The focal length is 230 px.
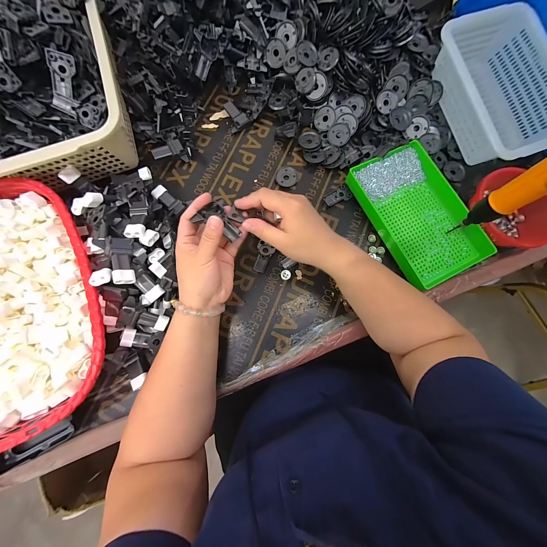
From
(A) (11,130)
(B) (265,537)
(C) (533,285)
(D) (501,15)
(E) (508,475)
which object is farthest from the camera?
(C) (533,285)

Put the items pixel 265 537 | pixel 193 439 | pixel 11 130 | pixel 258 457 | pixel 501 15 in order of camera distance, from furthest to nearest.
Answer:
pixel 501 15 → pixel 11 130 → pixel 193 439 → pixel 258 457 → pixel 265 537

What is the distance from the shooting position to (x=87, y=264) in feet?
1.04

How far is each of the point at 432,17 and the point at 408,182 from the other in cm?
47.7

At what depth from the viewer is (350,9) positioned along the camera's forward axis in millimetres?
411

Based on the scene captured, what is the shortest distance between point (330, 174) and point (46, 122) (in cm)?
47.7

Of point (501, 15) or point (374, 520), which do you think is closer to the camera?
point (374, 520)

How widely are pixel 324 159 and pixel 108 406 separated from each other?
0.56 metres

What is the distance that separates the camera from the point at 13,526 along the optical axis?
0.90m

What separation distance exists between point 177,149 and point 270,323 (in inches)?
14.45

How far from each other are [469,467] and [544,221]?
458 millimetres

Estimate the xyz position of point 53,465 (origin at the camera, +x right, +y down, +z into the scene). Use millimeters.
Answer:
(-312, 272, 333)

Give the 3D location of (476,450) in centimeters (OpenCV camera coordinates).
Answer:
(15.6, 13.6, 18.0)

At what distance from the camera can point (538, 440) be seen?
6.81 inches

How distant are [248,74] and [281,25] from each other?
0.10 meters

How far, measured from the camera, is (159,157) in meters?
0.44

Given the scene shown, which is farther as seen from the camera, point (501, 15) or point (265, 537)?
point (501, 15)

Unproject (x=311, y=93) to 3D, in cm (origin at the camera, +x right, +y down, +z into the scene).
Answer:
(7.2, -34.5, 44.8)

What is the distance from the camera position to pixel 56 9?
1.138 feet

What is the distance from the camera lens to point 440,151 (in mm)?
461

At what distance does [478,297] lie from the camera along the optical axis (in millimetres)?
1021

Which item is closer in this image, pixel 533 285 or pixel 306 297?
pixel 306 297

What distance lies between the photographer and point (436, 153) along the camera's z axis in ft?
1.50
